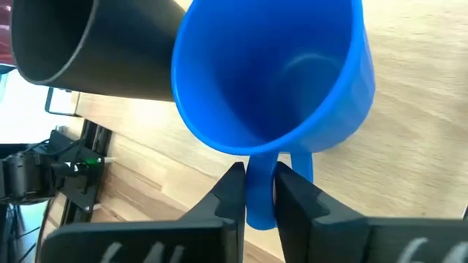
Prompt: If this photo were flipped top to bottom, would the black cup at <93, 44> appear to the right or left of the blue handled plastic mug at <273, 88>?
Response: Left.

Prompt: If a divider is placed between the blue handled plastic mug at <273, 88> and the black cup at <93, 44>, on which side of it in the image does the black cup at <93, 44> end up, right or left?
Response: Left.

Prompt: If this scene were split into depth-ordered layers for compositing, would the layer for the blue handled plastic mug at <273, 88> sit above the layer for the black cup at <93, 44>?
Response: No.

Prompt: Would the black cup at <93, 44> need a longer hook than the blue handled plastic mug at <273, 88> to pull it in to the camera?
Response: No.

